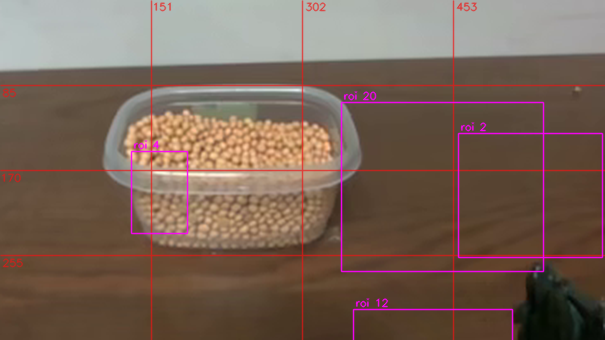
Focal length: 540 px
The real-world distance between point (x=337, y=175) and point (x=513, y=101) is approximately 31.8 centimeters.
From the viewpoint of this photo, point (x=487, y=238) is 38.0 centimeters away.
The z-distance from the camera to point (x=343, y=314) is 31.5 centimeters.
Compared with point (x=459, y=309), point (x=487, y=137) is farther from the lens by 17.0 centimeters.
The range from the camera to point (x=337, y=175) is 31.5 centimeters.
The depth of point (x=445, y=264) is 35.5 centimeters.
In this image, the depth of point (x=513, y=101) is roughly 55.9 centimeters.
